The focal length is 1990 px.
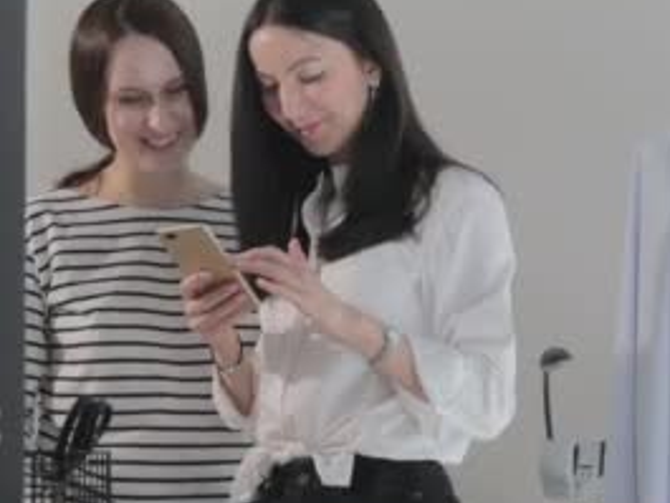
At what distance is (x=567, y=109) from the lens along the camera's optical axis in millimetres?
3582

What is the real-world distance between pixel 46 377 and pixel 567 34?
1534 millimetres

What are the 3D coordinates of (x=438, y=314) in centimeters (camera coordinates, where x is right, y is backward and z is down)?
(11, -214, 7)

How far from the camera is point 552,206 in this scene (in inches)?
141

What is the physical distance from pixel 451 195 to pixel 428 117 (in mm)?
1441

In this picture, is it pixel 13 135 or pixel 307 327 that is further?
pixel 307 327

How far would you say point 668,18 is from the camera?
11.7ft

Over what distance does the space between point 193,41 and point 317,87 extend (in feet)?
1.01

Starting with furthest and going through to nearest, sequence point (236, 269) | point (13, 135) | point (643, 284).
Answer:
point (643, 284) > point (236, 269) > point (13, 135)

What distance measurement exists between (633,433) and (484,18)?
0.86m

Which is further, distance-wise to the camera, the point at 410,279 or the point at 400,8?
the point at 400,8

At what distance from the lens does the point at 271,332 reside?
7.17 ft

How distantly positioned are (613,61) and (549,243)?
1.12 ft

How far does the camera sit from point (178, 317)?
7.64 feet

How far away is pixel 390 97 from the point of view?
2.25 meters

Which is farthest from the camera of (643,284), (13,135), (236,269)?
(643,284)

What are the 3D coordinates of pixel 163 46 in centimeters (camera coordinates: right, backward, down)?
(-21, -243, -25)

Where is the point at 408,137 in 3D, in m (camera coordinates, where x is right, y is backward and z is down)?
(0.08, -2.23, -0.13)

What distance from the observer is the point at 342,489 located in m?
2.05

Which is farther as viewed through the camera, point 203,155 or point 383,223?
point 203,155

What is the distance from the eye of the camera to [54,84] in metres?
3.60

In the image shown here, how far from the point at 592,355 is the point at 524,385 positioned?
0.13m

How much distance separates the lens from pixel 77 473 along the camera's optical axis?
2.08m
